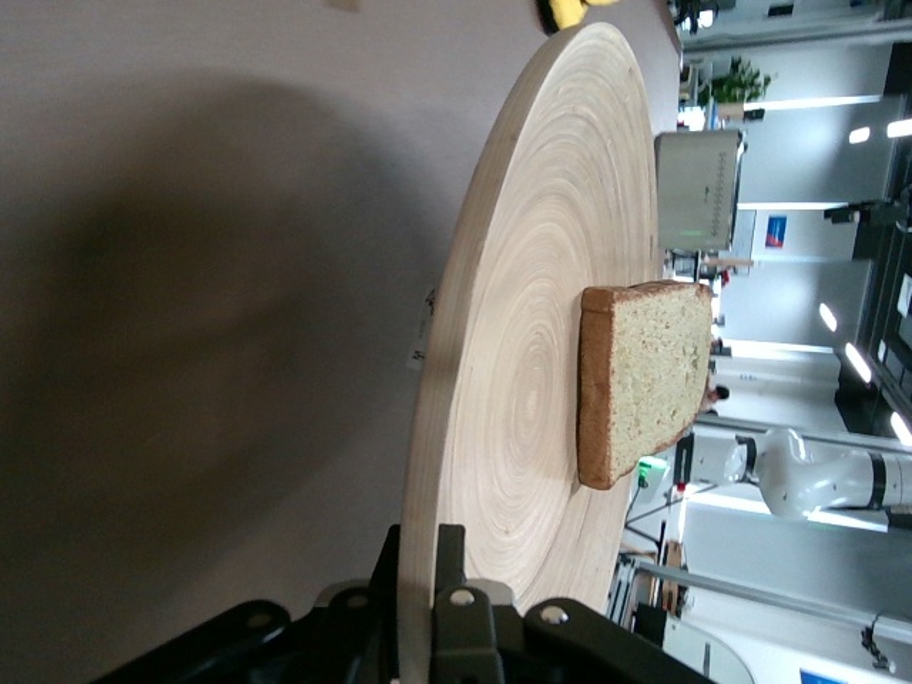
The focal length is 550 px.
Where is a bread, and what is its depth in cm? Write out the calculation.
Location: (644, 334)
Endpoints: (642, 454), (646, 283)
Apparent size = √((646 - 642)² + (454 - 283)²) = 171 px
True size ≈ 10.4 cm
Depth = focal length · true size / apparent size = 550 · 10.4 / 171 = 33.5 cm
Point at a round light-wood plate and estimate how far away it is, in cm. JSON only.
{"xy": [559, 210], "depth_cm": 23.6}
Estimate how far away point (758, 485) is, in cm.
120.8
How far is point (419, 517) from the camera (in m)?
0.11
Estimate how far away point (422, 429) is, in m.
0.11
